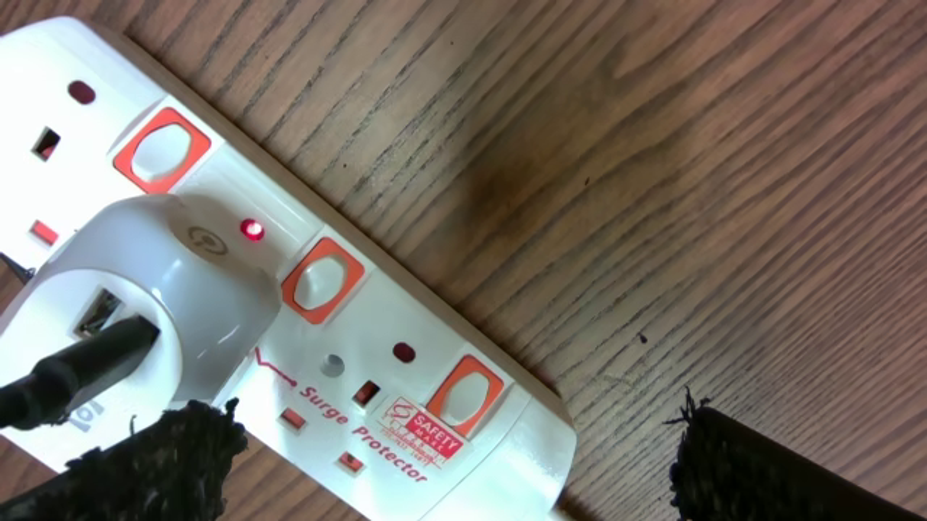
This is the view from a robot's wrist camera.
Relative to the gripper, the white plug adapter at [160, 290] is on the left.
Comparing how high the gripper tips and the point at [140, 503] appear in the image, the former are higher.
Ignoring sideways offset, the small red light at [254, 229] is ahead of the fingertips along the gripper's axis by 5 cm.
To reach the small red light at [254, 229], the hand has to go left.
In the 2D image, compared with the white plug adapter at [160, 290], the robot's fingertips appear lower.
